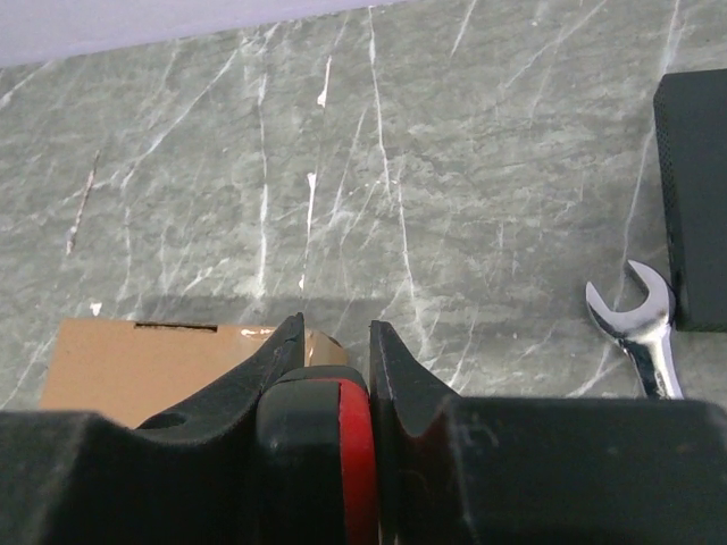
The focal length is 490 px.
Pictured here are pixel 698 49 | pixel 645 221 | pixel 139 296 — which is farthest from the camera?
pixel 139 296

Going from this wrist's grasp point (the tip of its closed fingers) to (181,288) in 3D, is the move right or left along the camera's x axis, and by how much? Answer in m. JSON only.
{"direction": "left", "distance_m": 0.136}

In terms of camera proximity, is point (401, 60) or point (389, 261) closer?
point (389, 261)

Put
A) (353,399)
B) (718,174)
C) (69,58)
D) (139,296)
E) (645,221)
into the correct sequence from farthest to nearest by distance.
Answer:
(69,58) → (139,296) → (645,221) → (718,174) → (353,399)

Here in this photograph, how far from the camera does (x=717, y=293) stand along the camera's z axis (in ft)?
0.86

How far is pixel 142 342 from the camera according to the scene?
0.991 ft

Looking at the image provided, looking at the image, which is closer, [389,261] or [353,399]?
[353,399]

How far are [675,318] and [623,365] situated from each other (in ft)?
0.13

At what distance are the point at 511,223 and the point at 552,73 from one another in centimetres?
12.1

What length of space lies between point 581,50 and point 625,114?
6.2 cm

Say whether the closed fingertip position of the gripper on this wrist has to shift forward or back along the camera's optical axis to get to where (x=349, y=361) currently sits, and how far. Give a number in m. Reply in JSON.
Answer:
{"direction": "forward", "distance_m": 0.180}

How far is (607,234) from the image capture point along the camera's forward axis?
1.019 feet

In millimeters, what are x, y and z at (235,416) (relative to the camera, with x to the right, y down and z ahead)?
(-20, 22, 77)

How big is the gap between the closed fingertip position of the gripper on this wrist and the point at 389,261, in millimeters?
198

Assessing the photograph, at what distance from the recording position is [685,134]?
0.955 ft

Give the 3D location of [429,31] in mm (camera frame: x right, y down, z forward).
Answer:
(53, -195, 395)

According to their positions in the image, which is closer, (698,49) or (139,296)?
(698,49)

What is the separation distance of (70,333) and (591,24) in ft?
1.39

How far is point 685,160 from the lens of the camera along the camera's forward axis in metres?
0.29

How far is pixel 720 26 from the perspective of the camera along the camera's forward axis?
0.33 meters

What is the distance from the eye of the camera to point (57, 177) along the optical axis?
0.46 m

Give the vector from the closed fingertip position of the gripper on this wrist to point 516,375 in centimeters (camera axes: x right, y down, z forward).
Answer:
(9.9, 4.4, 15.0)

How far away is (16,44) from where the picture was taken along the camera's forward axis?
0.51 m

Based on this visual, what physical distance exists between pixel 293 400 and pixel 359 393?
12 mm

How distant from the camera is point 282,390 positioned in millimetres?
86

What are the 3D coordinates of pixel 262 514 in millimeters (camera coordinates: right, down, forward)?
(-16, 38, 77)

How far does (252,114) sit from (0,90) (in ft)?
1.06
